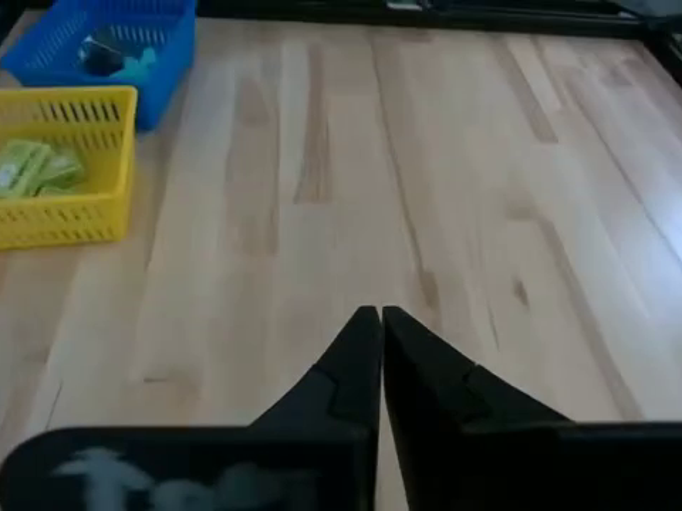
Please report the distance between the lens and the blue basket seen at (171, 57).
Approximately 16.3 inches
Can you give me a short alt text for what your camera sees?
A robot gripper above a light wooden tabletop, with colourful plastic baskets at the upper left.
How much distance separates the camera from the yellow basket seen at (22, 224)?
Approximately 11.5 inches
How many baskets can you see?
Two baskets
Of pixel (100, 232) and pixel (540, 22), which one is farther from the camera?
Pixel (540, 22)
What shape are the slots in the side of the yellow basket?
They are narrow, elongated slits.
